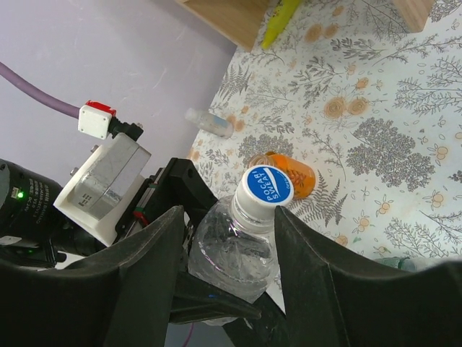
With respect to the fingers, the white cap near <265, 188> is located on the right.
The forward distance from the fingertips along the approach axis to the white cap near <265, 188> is twelve millimetres.
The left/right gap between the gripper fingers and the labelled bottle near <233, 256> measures three millimetres right.
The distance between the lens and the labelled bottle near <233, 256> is one hundred eighty-nine millimetres.
